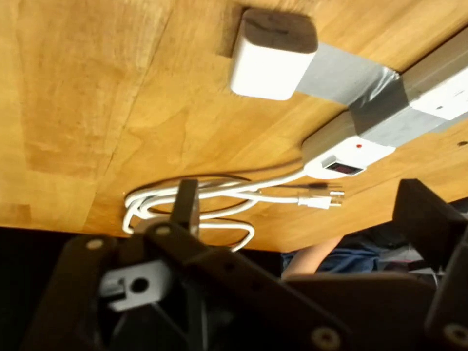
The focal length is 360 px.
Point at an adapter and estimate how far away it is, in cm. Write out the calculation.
Position in the image: (272, 68)
Edge pixels: (233, 49), (312, 60)
Apparent size = sqrt((312 - 233)^2 + (60 - 49)^2) = 80 px
Actual size: about 4.2 cm
Depth = focal length * actual size / apparent size = 360 * 4.2 / 80 = 18.9 cm
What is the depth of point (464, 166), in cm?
38.4
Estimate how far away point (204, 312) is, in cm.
9.9
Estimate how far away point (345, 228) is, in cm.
61.1
